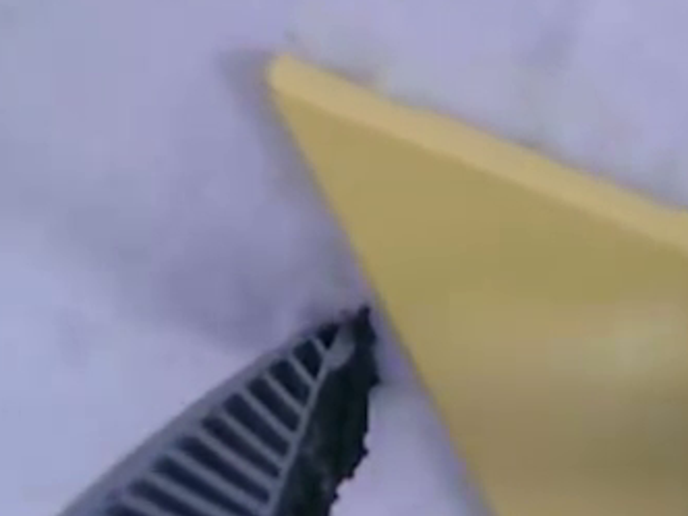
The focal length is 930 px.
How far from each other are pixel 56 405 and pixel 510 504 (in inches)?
2.44

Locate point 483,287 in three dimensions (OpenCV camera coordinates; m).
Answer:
(0.017, 0.004, 0.113)

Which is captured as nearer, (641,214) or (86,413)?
(641,214)

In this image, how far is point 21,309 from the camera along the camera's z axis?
0.406 feet

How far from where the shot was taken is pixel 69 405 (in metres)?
0.130

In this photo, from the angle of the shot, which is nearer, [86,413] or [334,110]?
[334,110]

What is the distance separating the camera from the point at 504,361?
0.385 feet

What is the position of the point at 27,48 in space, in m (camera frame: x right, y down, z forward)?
(-0.035, -0.023, 0.106)

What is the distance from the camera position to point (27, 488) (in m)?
0.138

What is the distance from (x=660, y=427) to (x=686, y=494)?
0.038 ft

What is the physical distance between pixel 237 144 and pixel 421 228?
24 mm

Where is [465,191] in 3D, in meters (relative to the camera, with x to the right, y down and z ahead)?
(0.014, -0.008, 0.107)

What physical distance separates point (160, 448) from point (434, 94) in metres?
0.047

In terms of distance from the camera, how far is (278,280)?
118 millimetres

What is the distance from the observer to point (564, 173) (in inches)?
4.21

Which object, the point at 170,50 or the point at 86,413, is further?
the point at 86,413

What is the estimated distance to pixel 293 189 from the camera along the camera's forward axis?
112 millimetres

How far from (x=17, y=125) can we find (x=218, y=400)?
0.040 metres

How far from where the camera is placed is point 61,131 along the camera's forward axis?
0.111 meters

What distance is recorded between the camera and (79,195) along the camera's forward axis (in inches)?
4.53

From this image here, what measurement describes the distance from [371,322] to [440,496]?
0.029 meters
